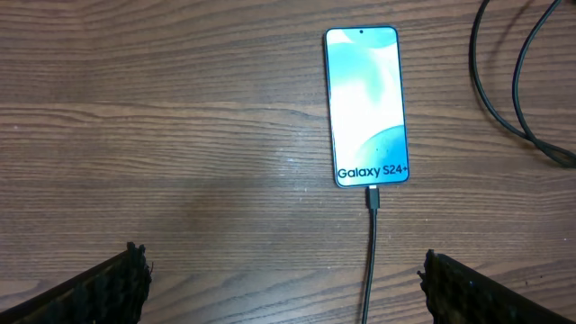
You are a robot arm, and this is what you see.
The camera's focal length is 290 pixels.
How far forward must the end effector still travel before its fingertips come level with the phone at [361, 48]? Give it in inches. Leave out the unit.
9.4

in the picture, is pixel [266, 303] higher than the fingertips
no

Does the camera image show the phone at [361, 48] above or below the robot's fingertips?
above

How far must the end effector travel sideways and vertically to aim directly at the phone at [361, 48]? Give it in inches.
2.9 to the right and 1.8 up

